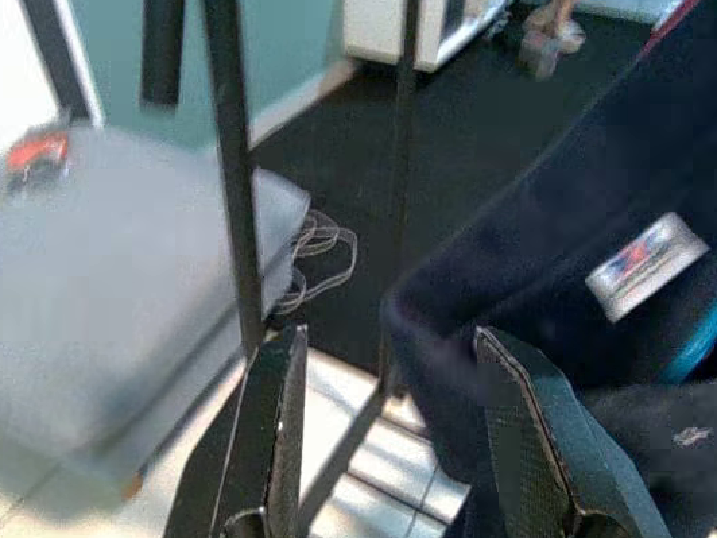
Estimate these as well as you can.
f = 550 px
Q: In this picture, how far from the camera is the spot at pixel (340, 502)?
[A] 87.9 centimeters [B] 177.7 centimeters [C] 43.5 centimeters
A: A
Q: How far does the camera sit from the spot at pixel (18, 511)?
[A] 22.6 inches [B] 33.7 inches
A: B
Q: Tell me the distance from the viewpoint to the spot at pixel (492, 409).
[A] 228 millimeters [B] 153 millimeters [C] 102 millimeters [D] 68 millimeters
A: C
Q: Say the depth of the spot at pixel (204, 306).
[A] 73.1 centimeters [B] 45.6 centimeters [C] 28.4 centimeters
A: A
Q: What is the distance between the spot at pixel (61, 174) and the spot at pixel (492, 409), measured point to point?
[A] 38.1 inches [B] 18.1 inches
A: A
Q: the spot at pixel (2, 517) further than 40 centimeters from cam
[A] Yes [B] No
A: A
